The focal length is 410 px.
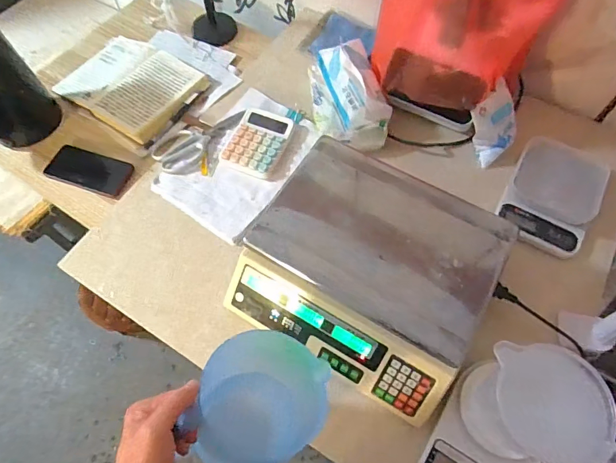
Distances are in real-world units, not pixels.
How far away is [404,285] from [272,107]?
19.06 inches

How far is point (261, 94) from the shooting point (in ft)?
2.839

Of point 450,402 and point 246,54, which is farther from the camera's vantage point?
point 246,54

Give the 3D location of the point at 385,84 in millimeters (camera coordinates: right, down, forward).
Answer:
(147, -278, 776)

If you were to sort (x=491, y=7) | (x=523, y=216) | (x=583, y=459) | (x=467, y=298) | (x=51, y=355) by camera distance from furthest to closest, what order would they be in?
(x=51, y=355), (x=523, y=216), (x=491, y=7), (x=467, y=298), (x=583, y=459)

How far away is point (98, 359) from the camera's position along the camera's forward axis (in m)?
1.402

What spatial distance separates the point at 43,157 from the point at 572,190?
39.18 inches

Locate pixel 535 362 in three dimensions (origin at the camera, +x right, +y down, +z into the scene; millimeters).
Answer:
(253, 145, 457)

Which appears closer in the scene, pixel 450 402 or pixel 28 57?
pixel 450 402

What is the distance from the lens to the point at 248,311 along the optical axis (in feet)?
2.053

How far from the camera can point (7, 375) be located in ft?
4.585

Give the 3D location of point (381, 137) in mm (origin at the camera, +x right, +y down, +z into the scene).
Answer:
(139, -180, 782)

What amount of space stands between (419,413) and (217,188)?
1.637ft

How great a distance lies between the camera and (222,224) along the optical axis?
72.6cm

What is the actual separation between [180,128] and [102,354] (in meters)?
0.961

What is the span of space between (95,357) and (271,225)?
3.748 feet

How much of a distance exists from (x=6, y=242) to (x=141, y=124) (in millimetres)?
1067

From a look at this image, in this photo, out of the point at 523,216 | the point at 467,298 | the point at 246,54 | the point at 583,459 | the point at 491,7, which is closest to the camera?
the point at 583,459

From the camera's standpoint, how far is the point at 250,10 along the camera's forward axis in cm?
111.1

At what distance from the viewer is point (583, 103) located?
818 mm

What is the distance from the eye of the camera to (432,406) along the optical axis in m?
0.553

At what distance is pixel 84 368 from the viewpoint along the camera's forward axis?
4.601 ft

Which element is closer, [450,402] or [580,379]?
[580,379]
